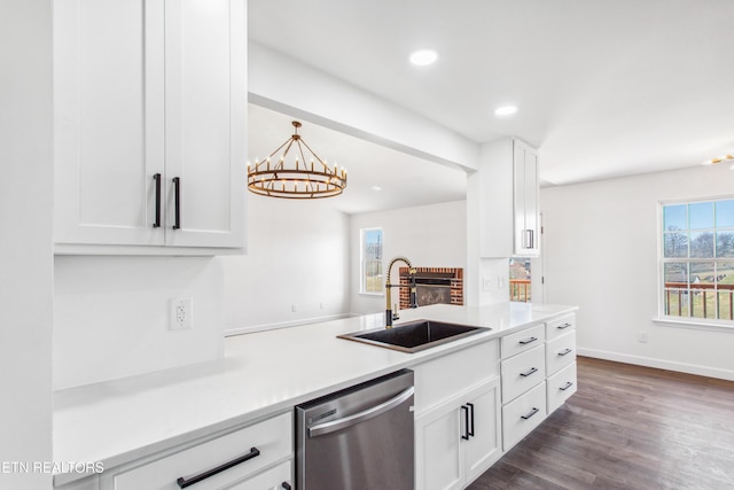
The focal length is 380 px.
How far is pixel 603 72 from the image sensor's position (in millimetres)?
2129

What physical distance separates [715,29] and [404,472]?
2.41 metres

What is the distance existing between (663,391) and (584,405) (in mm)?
988

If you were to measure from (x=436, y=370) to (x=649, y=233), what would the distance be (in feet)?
13.5

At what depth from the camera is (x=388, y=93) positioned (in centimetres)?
238

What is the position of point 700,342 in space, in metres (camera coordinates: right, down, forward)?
(3.65, 1.07, 4.12)

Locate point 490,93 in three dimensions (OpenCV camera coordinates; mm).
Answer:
(792, -972, 2414)

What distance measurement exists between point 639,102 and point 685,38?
778 millimetres

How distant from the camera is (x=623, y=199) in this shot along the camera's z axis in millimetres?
4668

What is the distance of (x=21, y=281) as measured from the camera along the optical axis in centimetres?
67

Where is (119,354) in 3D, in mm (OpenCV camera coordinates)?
(-896, 395, 1362)

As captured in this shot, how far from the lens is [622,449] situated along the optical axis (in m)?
2.55

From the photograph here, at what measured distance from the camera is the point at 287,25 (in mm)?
1701

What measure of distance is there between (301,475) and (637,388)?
154 inches

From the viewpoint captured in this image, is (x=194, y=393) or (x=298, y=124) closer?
(x=194, y=393)

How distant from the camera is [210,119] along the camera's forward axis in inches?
52.2

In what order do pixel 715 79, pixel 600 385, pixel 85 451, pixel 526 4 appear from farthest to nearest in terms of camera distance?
pixel 600 385 → pixel 715 79 → pixel 526 4 → pixel 85 451

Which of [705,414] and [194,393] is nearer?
[194,393]

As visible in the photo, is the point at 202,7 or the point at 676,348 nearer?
the point at 202,7

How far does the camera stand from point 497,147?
3338 mm

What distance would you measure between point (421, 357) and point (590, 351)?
4.28 metres

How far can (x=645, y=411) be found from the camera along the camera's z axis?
3.16 metres

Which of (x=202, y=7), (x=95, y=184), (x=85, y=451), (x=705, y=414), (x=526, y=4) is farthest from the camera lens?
(x=705, y=414)
